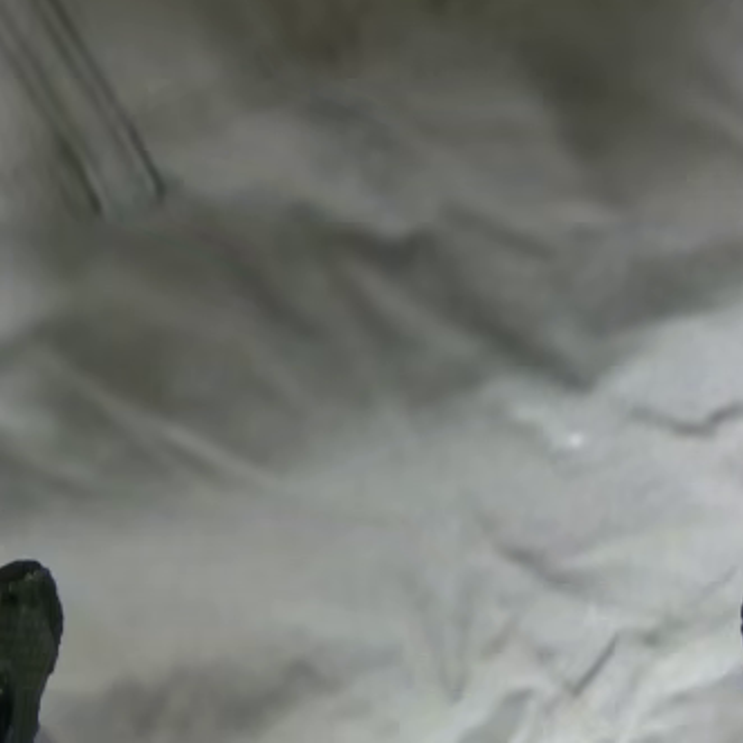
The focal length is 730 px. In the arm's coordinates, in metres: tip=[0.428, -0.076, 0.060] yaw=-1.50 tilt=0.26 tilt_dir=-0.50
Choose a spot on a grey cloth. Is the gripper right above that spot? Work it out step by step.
Grey cloth: pixel (322, 281)
Going straight down, the gripper lands at: (359, 418)
Offset right in the picture ≈ -0.008 m
Offset up in the picture ≈ 0.031 m
Picture right, in the arm's axes = (cos(yaw), sin(yaw)) = (cos(-1.50), sin(-1.50)) = (0.071, -0.997)
Picture up, in the arm's axes = (-sin(yaw), cos(yaw)) = (0.997, 0.071)
Move = offset right · picture right + offset up · picture up = -0.008 · (0.071, -0.997) + 0.031 · (0.997, 0.071) = (0.030, 0.010) m
Goal = tip + move = (0.428, -0.076) + (0.030, 0.010) = (0.458, -0.066) m
Length of the move = √(0.030² + 0.010²) = 0.032 m
Lined up (within 0.02 m)? 0.032 ≥ 0.02, so no
